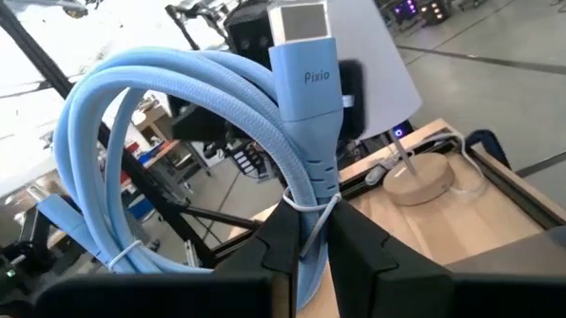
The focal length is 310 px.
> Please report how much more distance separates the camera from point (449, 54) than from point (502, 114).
187.7 cm.
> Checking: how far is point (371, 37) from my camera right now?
52.3 cm.
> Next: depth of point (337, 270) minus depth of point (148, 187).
-74.8 cm.
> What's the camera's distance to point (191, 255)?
87.3 cm.
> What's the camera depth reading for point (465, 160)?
62.6 cm.
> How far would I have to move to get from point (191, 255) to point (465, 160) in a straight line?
73.3 cm.
